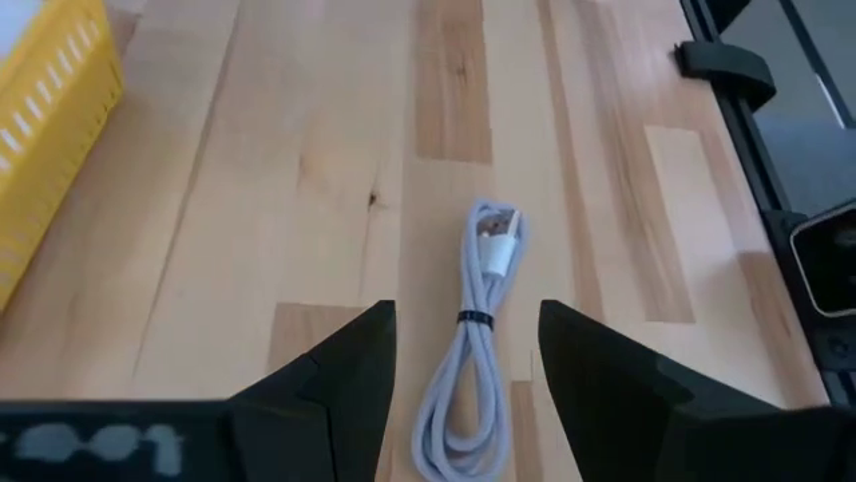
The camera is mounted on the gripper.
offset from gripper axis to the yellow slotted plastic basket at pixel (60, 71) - 14 centimeters left, then 6 centimeters up
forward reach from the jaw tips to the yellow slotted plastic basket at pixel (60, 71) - 6 centimeters
